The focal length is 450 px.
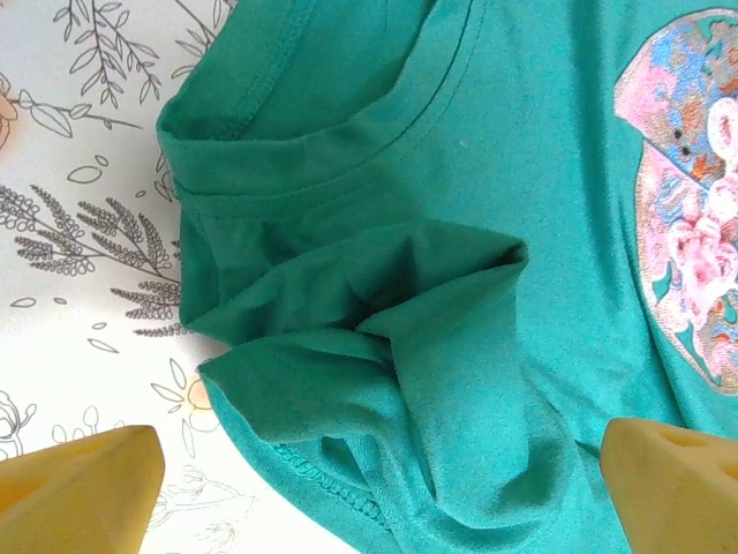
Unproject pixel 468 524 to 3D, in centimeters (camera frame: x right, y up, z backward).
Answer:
(2.8, -7.2, -13.0)

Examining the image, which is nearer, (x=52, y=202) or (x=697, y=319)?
(x=52, y=202)

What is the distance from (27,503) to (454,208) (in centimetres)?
14.0

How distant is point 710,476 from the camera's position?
0.066 meters

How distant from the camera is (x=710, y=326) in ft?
0.666

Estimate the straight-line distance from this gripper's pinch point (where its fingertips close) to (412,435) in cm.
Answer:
2.8

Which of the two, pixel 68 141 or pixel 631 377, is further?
pixel 631 377

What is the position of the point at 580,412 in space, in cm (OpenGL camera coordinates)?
(8.5, -5.5, -18.3)

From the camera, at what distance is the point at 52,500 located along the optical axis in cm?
6.5

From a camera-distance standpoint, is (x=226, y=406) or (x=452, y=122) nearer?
(x=226, y=406)

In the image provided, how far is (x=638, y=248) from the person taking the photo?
188 millimetres

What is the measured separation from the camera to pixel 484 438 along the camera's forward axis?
12.2cm

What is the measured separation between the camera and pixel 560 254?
17.7 cm

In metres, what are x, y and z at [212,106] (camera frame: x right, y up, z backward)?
(-0.049, 0.053, -0.137)

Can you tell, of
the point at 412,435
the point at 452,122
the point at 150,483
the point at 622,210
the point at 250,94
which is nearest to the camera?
the point at 150,483

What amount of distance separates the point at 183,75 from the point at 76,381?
0.320ft

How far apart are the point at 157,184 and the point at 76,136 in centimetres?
2.5

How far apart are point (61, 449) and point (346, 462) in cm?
7.8

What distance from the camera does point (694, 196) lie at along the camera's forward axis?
197 mm

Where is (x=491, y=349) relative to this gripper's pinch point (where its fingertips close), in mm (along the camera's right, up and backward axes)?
(29, 16, -23)

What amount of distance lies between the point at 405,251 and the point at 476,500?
0.073 meters

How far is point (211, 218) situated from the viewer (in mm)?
136

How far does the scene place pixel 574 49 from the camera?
175 mm

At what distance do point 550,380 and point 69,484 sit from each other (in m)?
0.161

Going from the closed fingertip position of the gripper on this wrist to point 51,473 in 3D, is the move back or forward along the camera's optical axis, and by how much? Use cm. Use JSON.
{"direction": "back", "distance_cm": 2.3}

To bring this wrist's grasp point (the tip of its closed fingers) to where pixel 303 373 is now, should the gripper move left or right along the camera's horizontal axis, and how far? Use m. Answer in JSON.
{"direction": "left", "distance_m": 0.020}

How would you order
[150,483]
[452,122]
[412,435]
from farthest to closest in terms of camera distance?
[452,122] > [412,435] > [150,483]
